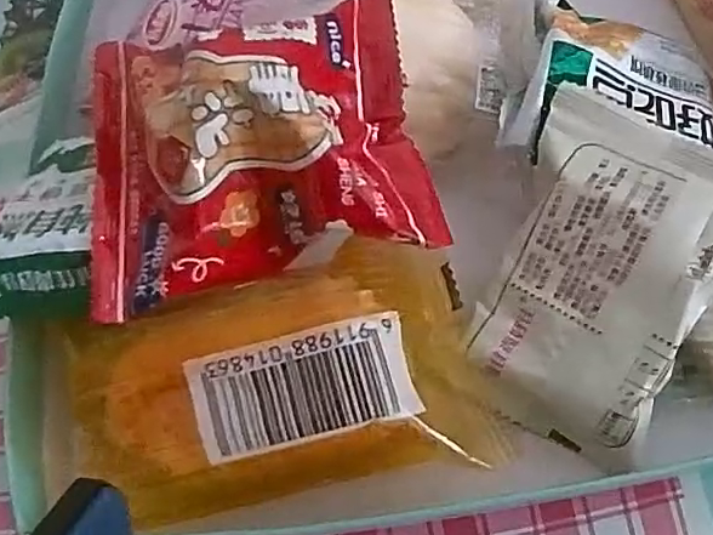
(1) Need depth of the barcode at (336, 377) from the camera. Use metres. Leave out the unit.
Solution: 0.162
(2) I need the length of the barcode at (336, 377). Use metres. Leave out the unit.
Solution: 0.049
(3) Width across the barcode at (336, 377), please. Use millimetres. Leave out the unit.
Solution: 23
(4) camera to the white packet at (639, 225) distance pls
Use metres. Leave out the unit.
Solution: 0.173
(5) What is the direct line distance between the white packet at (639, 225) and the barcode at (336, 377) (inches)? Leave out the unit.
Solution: 3.1
